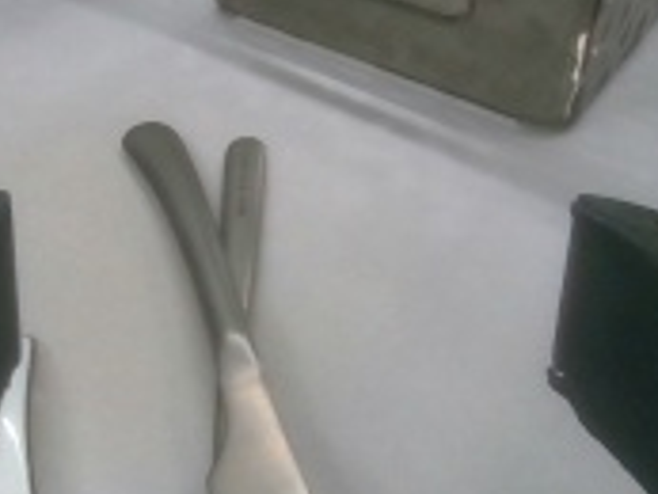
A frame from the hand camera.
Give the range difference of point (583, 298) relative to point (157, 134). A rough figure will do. I'd say -171mm.
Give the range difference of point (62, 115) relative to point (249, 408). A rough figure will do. I'd say 95mm.
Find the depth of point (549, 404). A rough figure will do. Looks like 211mm.
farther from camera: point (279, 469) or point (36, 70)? Probably point (36, 70).
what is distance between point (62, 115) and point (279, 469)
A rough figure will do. About 167mm, straight-line.
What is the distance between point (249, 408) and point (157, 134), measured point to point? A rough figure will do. About 115mm apart.
